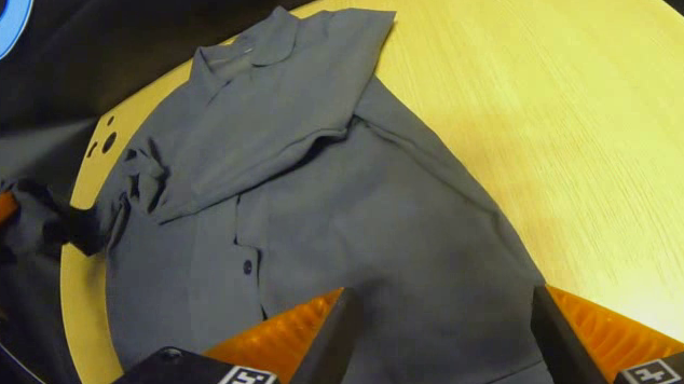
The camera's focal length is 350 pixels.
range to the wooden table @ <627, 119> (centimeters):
21
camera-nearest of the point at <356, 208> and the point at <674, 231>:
point at <674, 231>
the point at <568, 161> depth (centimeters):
22
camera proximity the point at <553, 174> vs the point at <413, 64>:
point at <553, 174>
